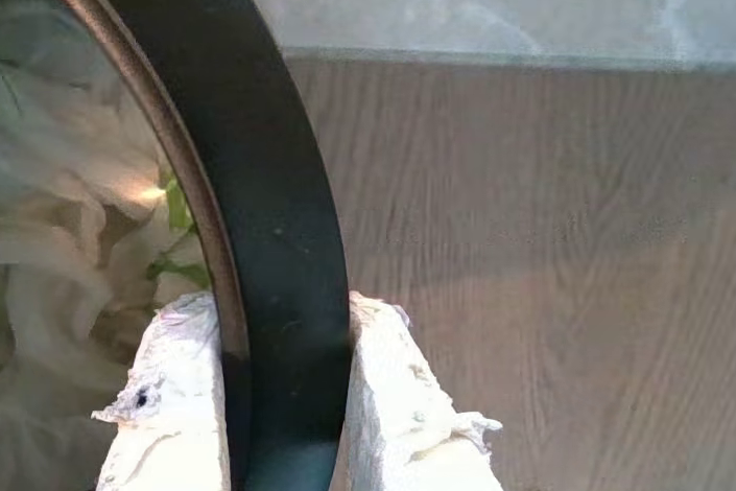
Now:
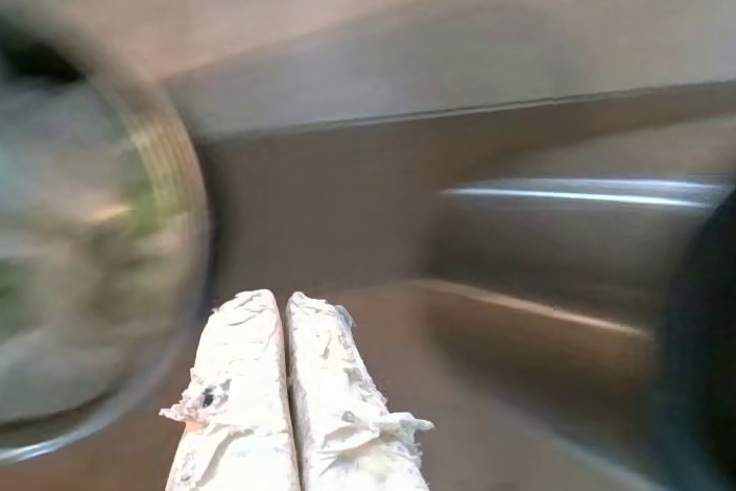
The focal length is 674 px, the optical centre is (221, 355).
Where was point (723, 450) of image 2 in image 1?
out of view
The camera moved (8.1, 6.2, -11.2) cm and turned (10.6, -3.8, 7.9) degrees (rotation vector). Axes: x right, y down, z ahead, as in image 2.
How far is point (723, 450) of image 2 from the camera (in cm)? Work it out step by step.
Match in image 1: out of view, so can't triangulate
Estimated depth ≈ 33.8 cm
